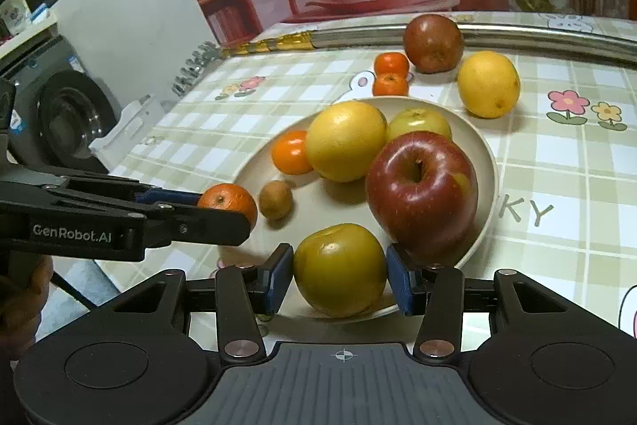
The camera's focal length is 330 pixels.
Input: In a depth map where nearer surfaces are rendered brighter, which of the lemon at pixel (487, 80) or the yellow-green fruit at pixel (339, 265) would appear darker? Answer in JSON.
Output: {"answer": "the lemon"}
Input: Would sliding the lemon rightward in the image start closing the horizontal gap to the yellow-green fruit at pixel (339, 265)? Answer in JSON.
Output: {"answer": "no"}
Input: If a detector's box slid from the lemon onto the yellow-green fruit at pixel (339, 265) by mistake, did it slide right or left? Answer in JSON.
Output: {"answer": "left"}
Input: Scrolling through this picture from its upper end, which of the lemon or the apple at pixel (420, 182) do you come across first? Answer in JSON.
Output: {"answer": "the lemon"}
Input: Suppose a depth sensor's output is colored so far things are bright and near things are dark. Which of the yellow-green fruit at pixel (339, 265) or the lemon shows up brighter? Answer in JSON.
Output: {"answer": "the lemon"}
